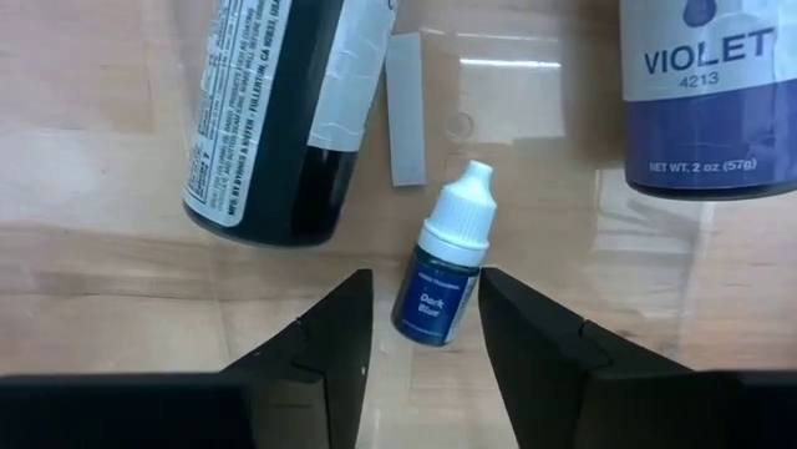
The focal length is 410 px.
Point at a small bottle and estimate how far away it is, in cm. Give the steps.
Position in the image: (452, 247)
Opposite edges: (416, 342), (483, 163)
Size in the image = sqrt((483 - 416)**2 + (342 - 163)**2) = 191 px
Real size ~ 4.8 cm
Depth = focal length * real size / size in the image = 410 * 4.8 / 191 = 10.3 cm
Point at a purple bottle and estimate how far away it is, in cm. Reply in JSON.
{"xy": [710, 49], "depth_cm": 7.7}
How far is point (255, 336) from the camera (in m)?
0.133
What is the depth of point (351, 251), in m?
0.124
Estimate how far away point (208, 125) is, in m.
0.079
